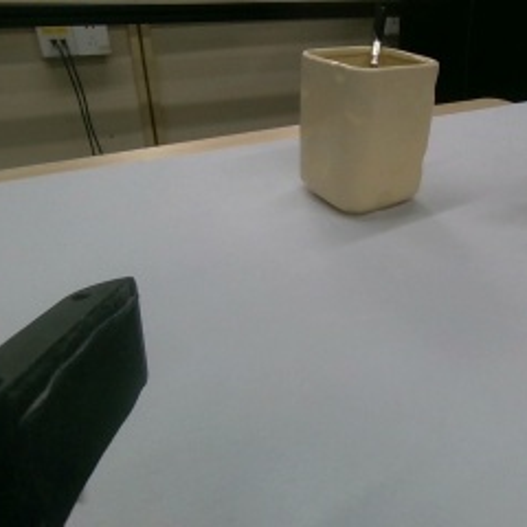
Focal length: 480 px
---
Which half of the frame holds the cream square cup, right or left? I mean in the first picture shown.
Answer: right
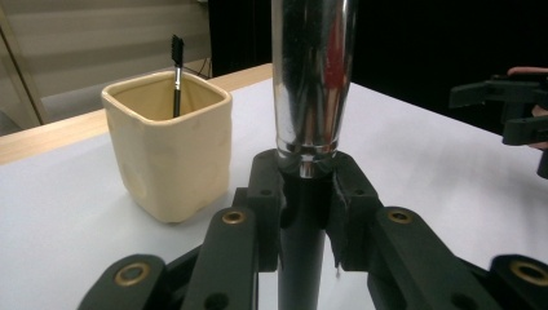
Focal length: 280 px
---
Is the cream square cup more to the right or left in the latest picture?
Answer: left
